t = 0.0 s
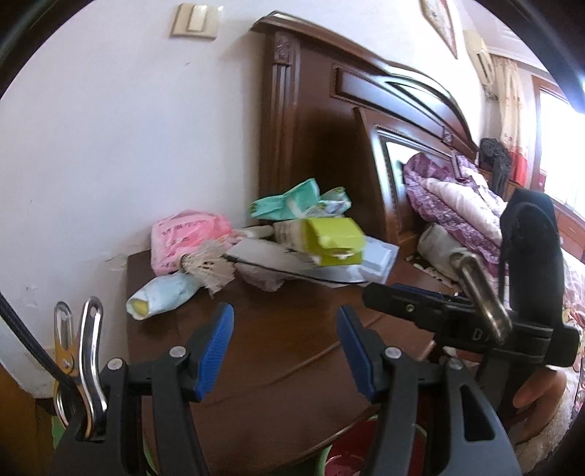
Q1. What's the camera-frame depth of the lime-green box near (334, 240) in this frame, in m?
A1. approximately 0.204 m

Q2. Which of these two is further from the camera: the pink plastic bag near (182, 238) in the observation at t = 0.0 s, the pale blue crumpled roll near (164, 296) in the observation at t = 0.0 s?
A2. the pink plastic bag

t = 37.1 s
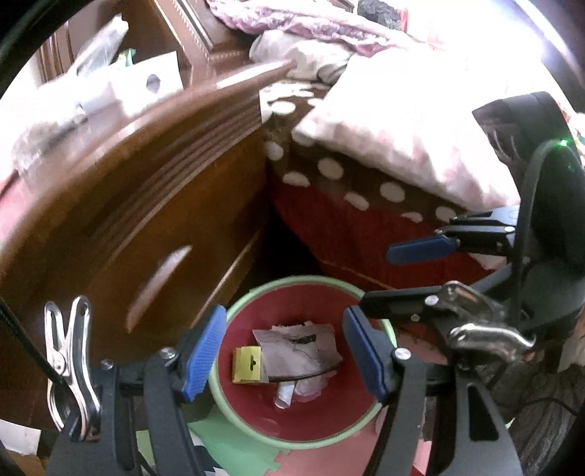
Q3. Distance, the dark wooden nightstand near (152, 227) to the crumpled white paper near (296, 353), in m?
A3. approximately 0.336 m

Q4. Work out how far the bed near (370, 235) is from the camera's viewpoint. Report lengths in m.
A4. approximately 0.298 m

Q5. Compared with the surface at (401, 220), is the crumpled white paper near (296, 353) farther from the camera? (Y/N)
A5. Y

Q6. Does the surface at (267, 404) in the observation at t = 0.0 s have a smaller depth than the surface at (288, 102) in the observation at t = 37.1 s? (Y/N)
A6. Y

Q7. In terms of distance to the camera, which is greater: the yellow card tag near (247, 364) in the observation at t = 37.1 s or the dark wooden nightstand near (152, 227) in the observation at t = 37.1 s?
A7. the yellow card tag

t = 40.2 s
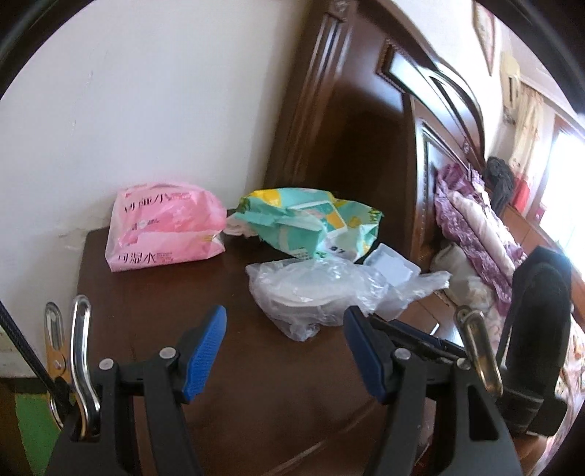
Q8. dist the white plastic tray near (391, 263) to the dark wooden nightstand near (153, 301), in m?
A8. approximately 0.284 m

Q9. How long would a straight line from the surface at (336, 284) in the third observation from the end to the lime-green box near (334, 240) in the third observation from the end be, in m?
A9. approximately 0.064 m

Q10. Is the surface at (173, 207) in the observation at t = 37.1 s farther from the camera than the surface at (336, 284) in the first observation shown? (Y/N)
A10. N

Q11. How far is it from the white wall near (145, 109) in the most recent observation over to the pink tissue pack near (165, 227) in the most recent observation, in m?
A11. approximately 0.152 m

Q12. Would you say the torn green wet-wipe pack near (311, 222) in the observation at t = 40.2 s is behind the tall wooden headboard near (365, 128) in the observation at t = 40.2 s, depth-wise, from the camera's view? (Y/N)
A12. N

